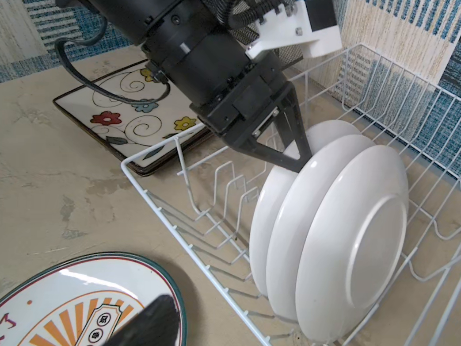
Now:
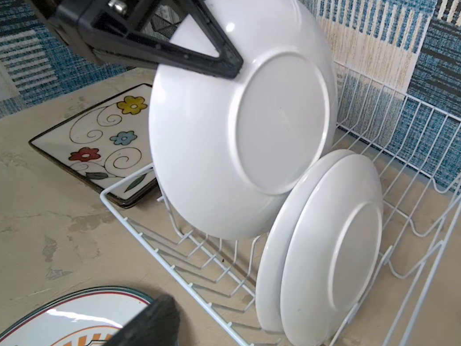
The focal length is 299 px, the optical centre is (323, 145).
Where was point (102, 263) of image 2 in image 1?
[117, 228]
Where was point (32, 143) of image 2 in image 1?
[56, 102]
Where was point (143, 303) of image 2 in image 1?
[154, 275]
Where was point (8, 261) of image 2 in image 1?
[27, 216]
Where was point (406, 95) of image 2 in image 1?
[438, 88]
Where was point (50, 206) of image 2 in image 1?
[70, 166]
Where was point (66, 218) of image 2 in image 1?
[84, 180]
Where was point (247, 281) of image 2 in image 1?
hidden
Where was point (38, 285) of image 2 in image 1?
[54, 243]
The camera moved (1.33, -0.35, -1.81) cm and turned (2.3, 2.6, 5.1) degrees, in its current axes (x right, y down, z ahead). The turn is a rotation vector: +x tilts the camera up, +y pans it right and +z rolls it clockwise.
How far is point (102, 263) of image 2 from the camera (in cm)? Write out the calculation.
In image 1: (117, 228)
Lens distortion: small, but non-square pixels can throw off triangulation
Estimated depth ≈ 38.6 cm
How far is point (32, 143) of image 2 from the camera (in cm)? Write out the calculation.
In image 1: (56, 102)
Lens distortion: small
Without the rotation = (56, 102) rotated by (-2.3, -2.6, -5.1) degrees = (29, 138)
Shift in y = 138 - 143 = -5 px, too small to triangulate
Estimated depth ≈ 45.4 cm
